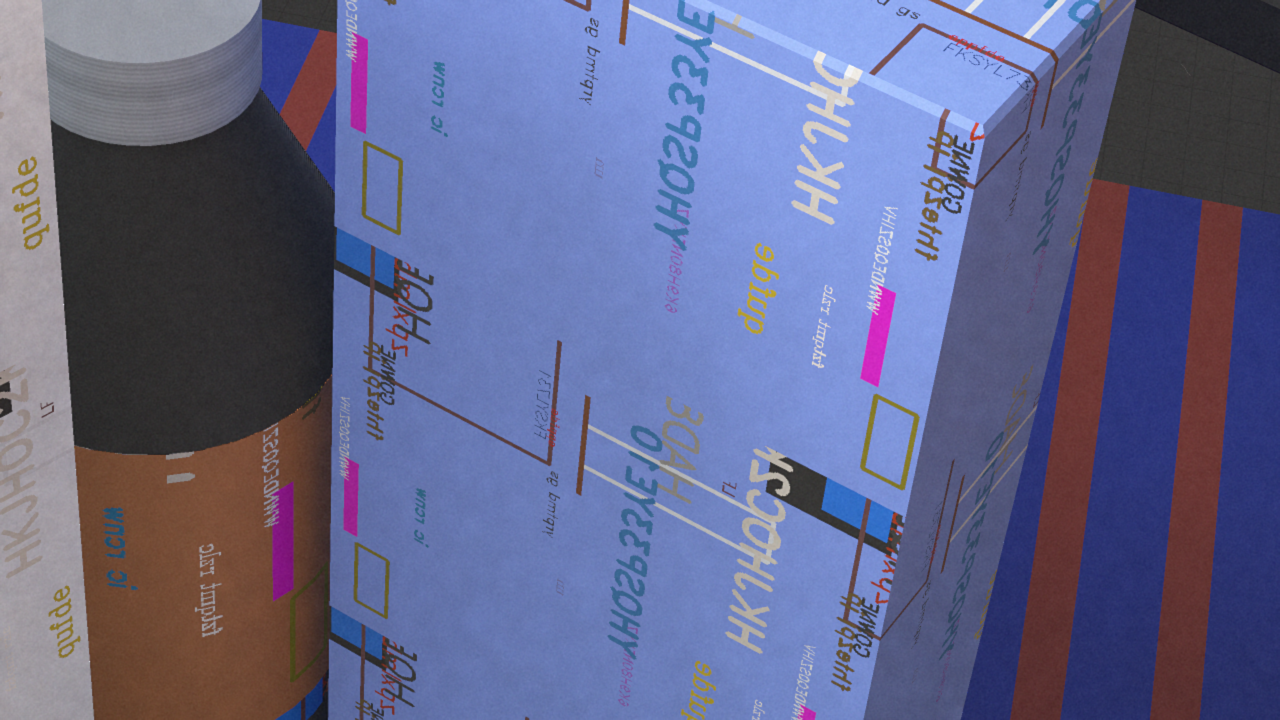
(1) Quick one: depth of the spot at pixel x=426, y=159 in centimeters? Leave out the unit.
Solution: 35.0
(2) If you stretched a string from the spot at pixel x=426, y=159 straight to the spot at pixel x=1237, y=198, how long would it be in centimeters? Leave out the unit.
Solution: 139.1
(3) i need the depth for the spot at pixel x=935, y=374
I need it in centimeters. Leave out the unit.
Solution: 32.3
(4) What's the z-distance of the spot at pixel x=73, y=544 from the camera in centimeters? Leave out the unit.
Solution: 33.6
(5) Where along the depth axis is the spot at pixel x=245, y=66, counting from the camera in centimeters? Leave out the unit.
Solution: 36.8
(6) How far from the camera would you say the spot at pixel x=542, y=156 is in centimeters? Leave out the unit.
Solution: 33.8
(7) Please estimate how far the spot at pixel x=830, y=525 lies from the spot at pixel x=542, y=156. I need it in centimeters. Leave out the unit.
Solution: 5.5
